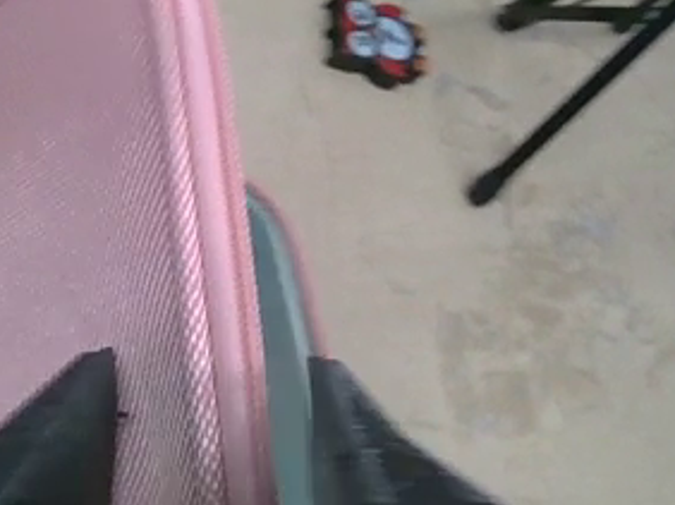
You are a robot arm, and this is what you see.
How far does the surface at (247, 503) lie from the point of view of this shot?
13.5 cm

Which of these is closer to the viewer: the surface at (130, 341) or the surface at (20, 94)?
the surface at (130, 341)

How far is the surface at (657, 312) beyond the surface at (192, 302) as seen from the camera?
57.1 cm

